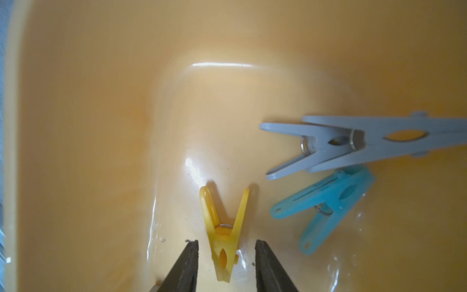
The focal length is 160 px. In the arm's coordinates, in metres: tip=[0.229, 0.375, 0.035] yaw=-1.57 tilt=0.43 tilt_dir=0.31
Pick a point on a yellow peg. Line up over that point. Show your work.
Yellow peg: at (222, 242)
Spot straight below the gripper: (229, 242)
Offset right in the image ≈ -0.004 m
Offset up in the image ≈ -0.001 m
Image right, in the arm's axes = (cos(yaw), sin(yaw)) = (cos(-1.57), sin(-1.57)) = (0.001, -1.000)
Image up, in the arm's axes = (-sin(yaw), cos(yaw)) = (1.000, 0.001)
Move = offset right × image right + offset up × image up = -0.004 × (0.001, -1.000) + (-0.001) × (1.000, 0.001) = (-0.001, 0.004) m
New position = tip + move = (0.229, 0.375) + (-0.001, 0.004) = (0.228, 0.379) m
Length of the move = √((-0.001)² + 0.004²) = 0.004 m
Lined up before the move (within 0.02 m)? 0.004 < 0.02, so yes
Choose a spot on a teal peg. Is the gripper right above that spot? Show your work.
Teal peg: at (328, 204)
Spot straight below the gripper: (229, 242)
Offset right in the image ≈ 0.056 m
Offset up in the image ≈ 0.025 m
Image right, in the arm's axes = (cos(yaw), sin(yaw)) = (cos(-1.57), sin(-1.57)) = (0.001, -1.000)
Image up, in the arm's axes = (-sin(yaw), cos(yaw)) = (1.000, 0.001)
Move = offset right × image right + offset up × image up = 0.056 × (0.001, -1.000) + 0.025 × (1.000, 0.001) = (0.025, -0.056) m
New position = tip + move = (0.229, 0.375) + (0.025, -0.056) = (0.254, 0.319) m
Length of the move = √(0.025² + (-0.056)²) = 0.061 m
Lined up (within 0.02 m)? 0.061 ≥ 0.02, so no
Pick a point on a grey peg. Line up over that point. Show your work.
Grey peg: at (354, 141)
Spot straight below the gripper: (229, 242)
Offset right in the image ≈ 0.065 m
Offset up in the image ≈ 0.057 m
Image right, in the arm's axes = (cos(yaw), sin(yaw)) = (cos(-1.57), sin(-1.57)) = (0.001, -1.000)
Image up, in the arm's axes = (-sin(yaw), cos(yaw)) = (1.000, 0.001)
Move = offset right × image right + offset up × image up = 0.065 × (0.001, -1.000) + 0.057 × (1.000, 0.001) = (0.057, -0.065) m
New position = tip + move = (0.229, 0.375) + (0.057, -0.065) = (0.286, 0.310) m
Length of the move = √(0.057² + (-0.065)²) = 0.086 m
Lined up before the move (within 0.02 m)? 0.086 ≥ 0.02, so no
